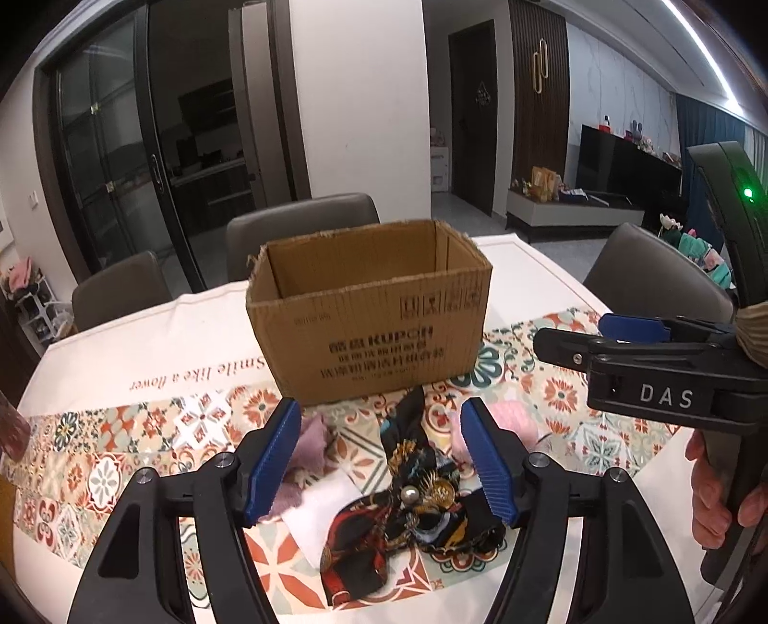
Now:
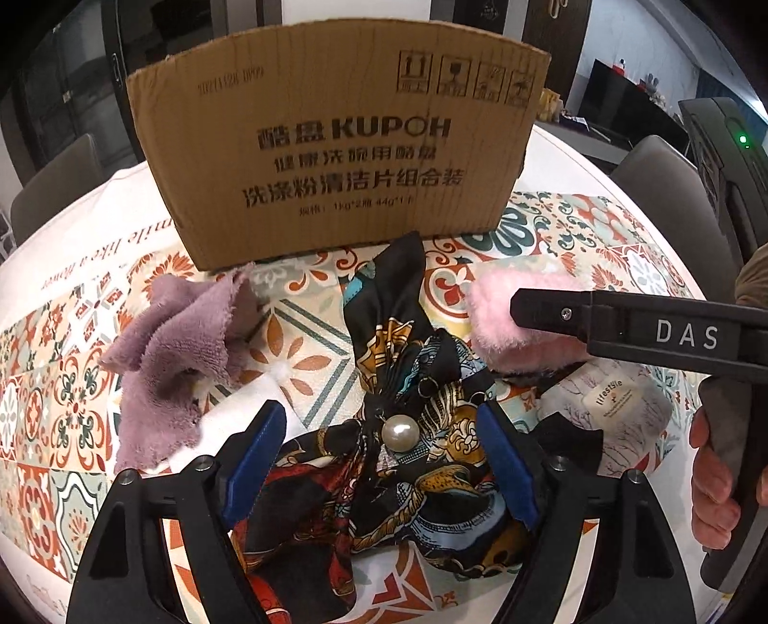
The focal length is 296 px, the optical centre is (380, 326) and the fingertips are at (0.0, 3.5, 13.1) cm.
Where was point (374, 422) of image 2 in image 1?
[397, 489]
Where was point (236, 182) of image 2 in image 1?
[317, 366]
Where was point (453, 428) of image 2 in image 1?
[434, 490]
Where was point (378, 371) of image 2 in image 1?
[398, 466]
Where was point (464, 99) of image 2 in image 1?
[439, 314]
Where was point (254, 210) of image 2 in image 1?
[327, 379]
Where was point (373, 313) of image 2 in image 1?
[395, 437]
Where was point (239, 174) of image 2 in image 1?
[318, 362]
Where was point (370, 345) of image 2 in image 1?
[394, 453]
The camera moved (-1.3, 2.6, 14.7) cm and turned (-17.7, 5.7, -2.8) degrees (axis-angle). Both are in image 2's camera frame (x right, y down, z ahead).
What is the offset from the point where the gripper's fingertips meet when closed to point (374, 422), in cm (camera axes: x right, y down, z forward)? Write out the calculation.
In image 1: (397, 489)
Lens distortion: too large to triangulate
Depth by eye ~ 12.5 cm
Right of the camera ~ -0.3 cm
Down from the camera ~ 4.2 cm
Offset = (right, down, depth) - fingertips = (-0.3, 4.2, 12.5) - (0.0, 3.5, 13.1) = (-0.3, 0.7, -0.6) cm
Is that point where the fingertips would close? yes
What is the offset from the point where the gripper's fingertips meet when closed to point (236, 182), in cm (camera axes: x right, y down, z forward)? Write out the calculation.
In image 1: (317, 366)
Lens distortion: too large to triangulate
Depth by eye ~ 13.4 cm
Right of the camera ~ -7.9 cm
Down from the camera ~ -7.9 cm
Offset = (right, down, depth) - fingertips = (-7.9, -7.9, 13.4) - (0.0, 3.5, 13.1) = (-7.9, -11.4, 0.3) cm
Is that point where the fingertips would close? no
